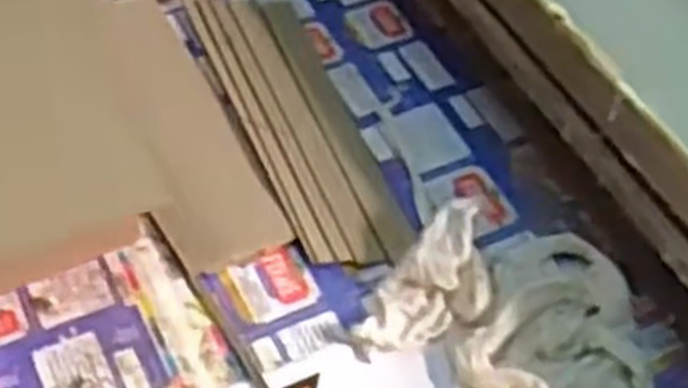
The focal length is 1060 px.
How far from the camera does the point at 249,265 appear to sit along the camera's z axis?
538 mm

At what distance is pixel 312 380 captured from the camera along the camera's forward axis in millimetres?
496

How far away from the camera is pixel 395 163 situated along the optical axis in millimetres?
586

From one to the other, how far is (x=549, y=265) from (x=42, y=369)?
0.26m

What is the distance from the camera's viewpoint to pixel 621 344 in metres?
0.50

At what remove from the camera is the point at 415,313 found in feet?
1.70

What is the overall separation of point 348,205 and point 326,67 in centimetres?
10.9

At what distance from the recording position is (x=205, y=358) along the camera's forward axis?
1.656 ft

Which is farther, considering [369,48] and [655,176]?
[369,48]

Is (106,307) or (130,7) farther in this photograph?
(130,7)

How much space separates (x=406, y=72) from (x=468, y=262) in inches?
6.45

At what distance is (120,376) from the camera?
0.50 meters

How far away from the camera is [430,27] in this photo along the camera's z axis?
0.66m

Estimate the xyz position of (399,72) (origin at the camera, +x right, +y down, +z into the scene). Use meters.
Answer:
(0.034, -0.073, 0.637)

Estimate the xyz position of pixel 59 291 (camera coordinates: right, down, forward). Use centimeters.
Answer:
(-14.1, 4.8, 52.3)

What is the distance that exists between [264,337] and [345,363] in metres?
0.04

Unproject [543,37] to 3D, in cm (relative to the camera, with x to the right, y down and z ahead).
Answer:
(9.7, -7.6, 51.8)

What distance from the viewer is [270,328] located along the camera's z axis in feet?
1.69

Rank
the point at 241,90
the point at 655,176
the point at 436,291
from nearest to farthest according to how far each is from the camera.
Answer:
1. the point at 655,176
2. the point at 436,291
3. the point at 241,90

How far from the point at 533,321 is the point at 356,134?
6.10 inches

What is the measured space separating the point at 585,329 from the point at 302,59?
240mm

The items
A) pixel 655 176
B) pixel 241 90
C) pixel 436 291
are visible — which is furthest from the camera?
pixel 241 90

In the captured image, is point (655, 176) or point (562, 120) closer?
point (655, 176)
